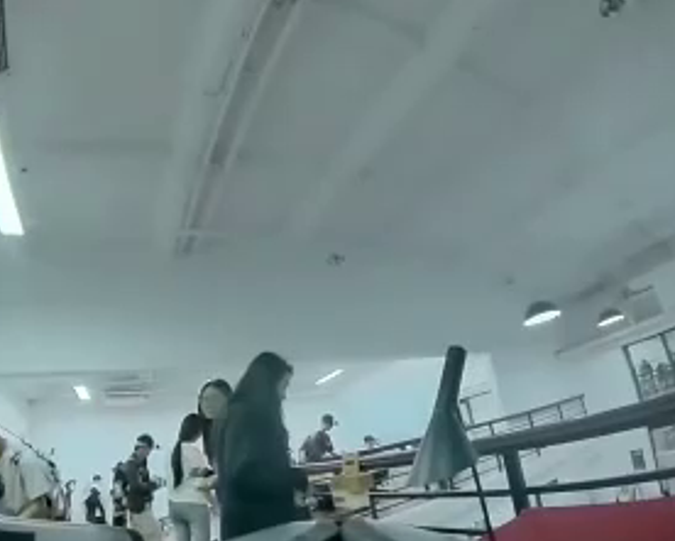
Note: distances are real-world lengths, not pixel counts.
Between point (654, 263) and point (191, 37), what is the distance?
748.8 centimetres

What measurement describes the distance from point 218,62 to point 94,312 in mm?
2816

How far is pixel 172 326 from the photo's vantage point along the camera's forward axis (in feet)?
12.48

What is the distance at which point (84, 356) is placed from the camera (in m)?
3.31

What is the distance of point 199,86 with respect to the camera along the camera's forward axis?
7.842 feet

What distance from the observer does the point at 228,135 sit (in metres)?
2.89

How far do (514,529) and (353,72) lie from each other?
3.07 m

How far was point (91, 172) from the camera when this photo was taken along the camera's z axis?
2886 millimetres

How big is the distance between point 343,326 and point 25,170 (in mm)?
3782

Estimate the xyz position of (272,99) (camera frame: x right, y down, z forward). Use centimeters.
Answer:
(-51.1, -138.6, 289.5)

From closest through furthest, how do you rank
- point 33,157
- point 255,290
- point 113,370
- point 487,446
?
point 487,446, point 33,157, point 113,370, point 255,290

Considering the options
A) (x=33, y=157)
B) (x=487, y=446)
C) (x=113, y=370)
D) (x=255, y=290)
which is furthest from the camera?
(x=255, y=290)

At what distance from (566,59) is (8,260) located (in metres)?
5.80

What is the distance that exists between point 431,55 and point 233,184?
2147 millimetres

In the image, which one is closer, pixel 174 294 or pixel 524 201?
pixel 174 294

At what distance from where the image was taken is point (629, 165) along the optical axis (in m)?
4.13

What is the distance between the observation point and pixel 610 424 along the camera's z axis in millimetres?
982

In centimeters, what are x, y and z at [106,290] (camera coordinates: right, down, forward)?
(-250.5, 13.9, 362.9)

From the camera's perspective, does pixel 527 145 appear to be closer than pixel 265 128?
No

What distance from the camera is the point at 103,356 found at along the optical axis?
339.7cm

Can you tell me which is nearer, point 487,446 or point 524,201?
point 487,446

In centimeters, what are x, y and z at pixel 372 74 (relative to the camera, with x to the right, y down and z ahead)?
(27.9, -158.0, 287.3)

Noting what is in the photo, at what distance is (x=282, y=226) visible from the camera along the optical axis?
4422mm
